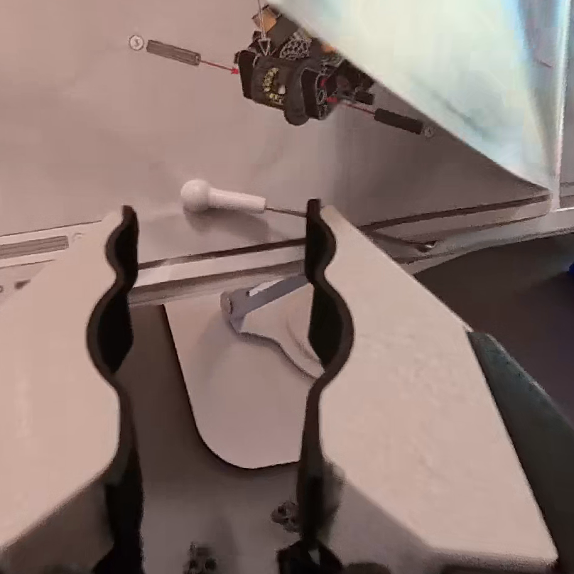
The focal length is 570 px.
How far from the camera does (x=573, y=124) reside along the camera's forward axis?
0.956ft

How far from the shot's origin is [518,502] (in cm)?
7.1

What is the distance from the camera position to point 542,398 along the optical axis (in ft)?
0.282

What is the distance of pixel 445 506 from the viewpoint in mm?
70

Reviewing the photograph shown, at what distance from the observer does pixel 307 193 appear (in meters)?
0.191

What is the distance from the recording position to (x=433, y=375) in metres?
0.088

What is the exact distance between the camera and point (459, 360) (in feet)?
0.298
